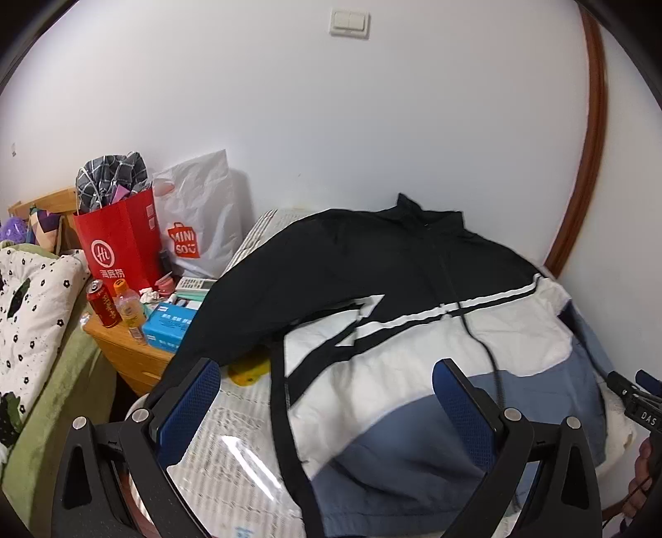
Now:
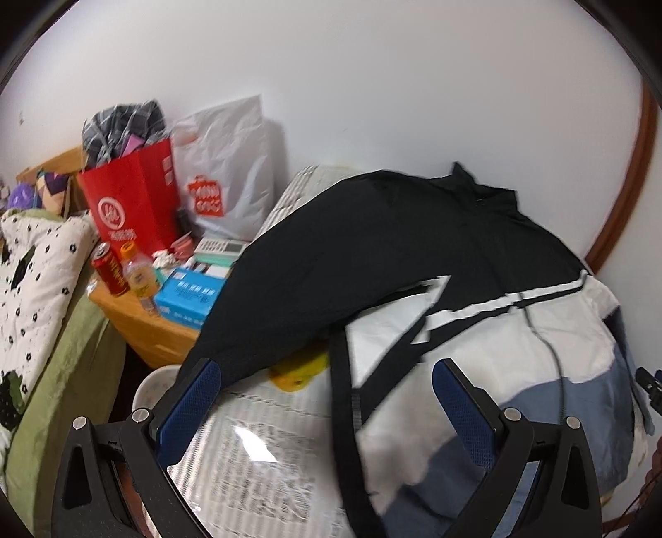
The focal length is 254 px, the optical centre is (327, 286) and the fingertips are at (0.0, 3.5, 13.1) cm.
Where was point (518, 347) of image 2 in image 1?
[446, 347]
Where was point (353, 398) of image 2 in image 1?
[285, 386]
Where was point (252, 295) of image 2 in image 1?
[217, 316]
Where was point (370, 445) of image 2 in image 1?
[298, 421]
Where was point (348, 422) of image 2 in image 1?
[282, 405]
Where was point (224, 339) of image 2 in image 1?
[196, 347]
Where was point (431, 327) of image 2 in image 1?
[359, 335]
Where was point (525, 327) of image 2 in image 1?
[458, 331]
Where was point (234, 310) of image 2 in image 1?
[206, 325]
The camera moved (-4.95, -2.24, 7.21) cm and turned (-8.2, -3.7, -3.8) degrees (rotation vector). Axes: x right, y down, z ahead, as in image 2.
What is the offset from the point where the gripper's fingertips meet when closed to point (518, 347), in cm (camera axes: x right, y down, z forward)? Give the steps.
Match in image 1: (446, 347)
Lens distortion: too large to triangulate
Estimated depth ≈ 22.0 cm
Right of the camera ≈ 21.6 cm
Down from the camera ≈ 6.8 cm
From the fingertips = (right, down, depth) − fingertips = (21.6, 6.8, 22.0) − (0.0, 3.5, 13.1) = (21.6, 3.3, 8.9) cm
Between the fingers? no
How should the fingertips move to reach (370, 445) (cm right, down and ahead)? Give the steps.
Match in image 1: (298, 421)
Lens distortion: too large to triangulate
Estimated depth ≈ 14.9 cm
Right of the camera ≈ 3.0 cm
Down from the camera ≈ 11.0 cm
From the fingertips = (right, down, depth) − fingertips = (3.0, 11.0, 14.9) − (0.0, 3.5, 13.1) = (3.0, 7.5, 1.8) cm
Between the fingers? no
